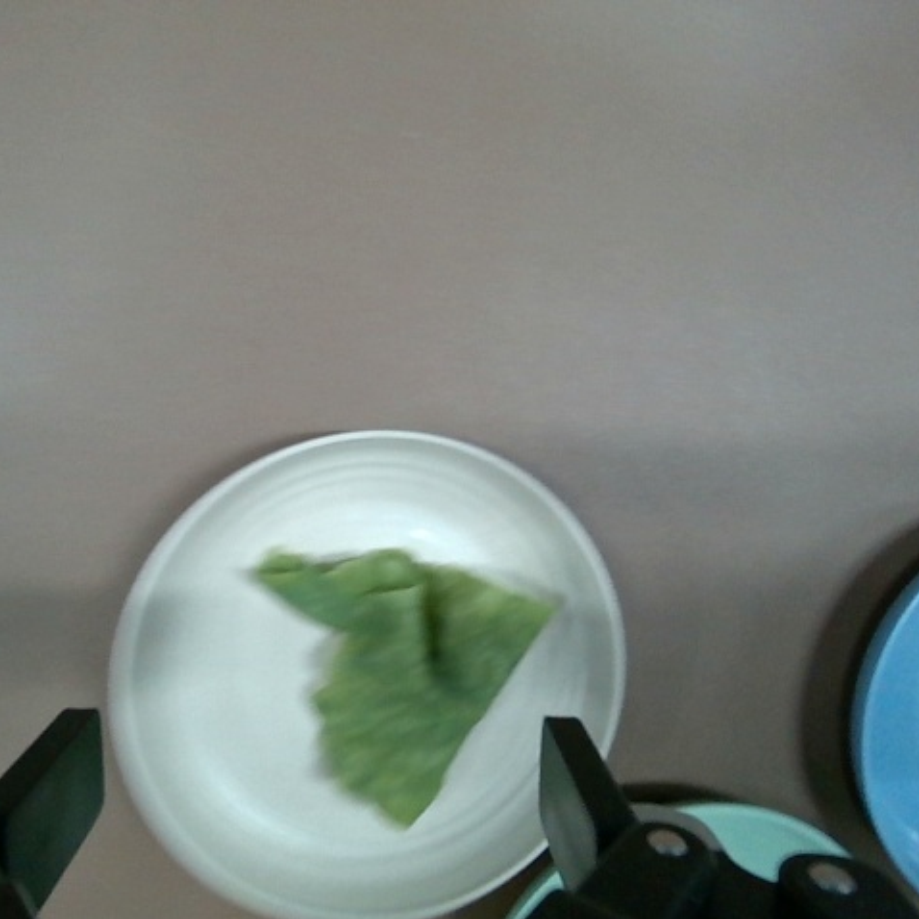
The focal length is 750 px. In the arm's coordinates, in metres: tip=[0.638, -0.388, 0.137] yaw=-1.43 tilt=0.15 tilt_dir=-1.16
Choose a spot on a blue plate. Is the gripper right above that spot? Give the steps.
Blue plate: pixel (916, 693)
Spot straight below the gripper: (296, 610)
Offset right in the image ~ 0.276 m
Offset up in the image ~ -0.051 m
Image right, in the arm's axes = (cos(yaw), sin(yaw)) = (cos(-1.43), sin(-1.43)) = (0.140, -0.990)
Image up, in the arm's axes = (-sin(yaw), cos(yaw)) = (0.990, 0.140)
Move = offset right * image right + offset up * image up = 0.276 * (0.140, -0.990) + (-0.051) * (0.990, 0.140) = (-0.012, -0.280) m
Goal = tip + move = (0.638, -0.388) + (-0.012, -0.280) = (0.626, -0.668) m
Length of the move = sqrt((-0.012)**2 + (-0.280)**2) = 0.280 m
Lined up (within 0.02 m)? 0.280 >= 0.02, so no
